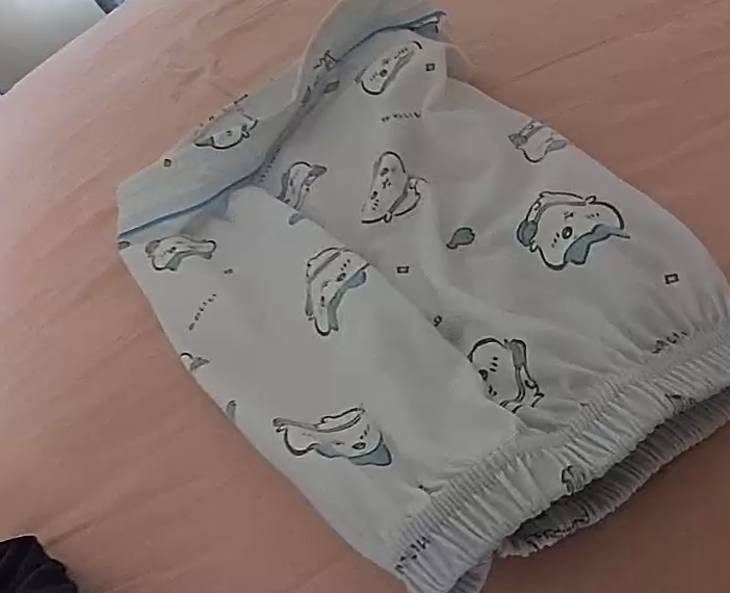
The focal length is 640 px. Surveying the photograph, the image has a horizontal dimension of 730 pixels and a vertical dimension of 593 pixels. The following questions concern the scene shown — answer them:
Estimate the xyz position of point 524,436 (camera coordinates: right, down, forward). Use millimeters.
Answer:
(43, 37, 165)

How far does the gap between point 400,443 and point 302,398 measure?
4.8cm

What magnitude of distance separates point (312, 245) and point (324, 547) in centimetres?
12.3

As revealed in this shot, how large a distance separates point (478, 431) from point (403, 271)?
0.079 meters

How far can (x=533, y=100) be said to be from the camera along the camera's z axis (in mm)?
317

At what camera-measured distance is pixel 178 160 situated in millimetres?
341

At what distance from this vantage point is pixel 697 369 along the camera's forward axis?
163 millimetres

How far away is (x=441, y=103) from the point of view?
0.950 ft

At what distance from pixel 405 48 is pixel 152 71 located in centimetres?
42.5

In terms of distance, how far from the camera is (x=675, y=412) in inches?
6.30

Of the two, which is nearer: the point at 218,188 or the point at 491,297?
the point at 491,297

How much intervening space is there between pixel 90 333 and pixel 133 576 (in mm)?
171

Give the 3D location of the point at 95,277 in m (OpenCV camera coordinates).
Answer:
(-0.177, -0.020, 0.399)

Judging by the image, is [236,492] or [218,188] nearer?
[236,492]

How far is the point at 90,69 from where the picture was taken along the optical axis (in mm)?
817

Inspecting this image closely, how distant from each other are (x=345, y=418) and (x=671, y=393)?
3.92 inches

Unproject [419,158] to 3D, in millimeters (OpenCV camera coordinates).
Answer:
(23, -60, 270)

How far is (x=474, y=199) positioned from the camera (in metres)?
0.242

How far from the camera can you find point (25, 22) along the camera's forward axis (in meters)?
1.656

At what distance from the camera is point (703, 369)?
162mm

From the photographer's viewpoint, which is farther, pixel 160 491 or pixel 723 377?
pixel 160 491

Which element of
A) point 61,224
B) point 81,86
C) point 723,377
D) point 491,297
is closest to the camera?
point 723,377

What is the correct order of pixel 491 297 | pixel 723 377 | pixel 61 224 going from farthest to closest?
1. pixel 61 224
2. pixel 491 297
3. pixel 723 377
